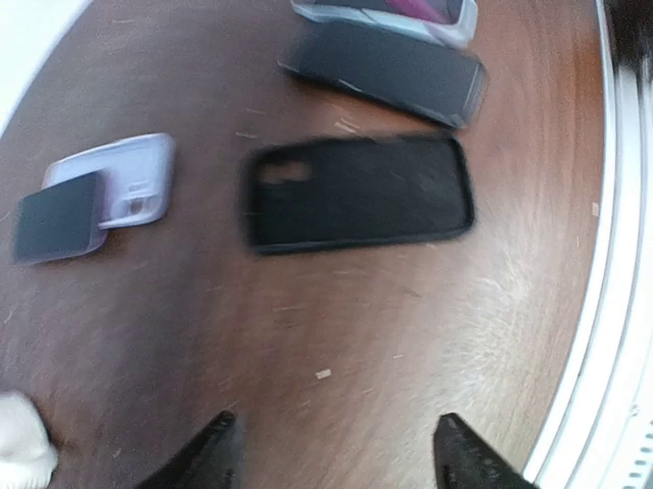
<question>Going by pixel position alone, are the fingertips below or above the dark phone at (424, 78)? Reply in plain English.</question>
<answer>The fingertips appear below the dark phone at (424, 78) in the frame.</answer>
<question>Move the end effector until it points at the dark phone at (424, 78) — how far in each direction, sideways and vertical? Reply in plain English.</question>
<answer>Slide 6.4 cm to the right and 11.3 cm up.</answer>
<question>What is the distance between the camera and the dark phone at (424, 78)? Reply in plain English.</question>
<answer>Roughly 22.6 cm from the viewpoint.</answer>
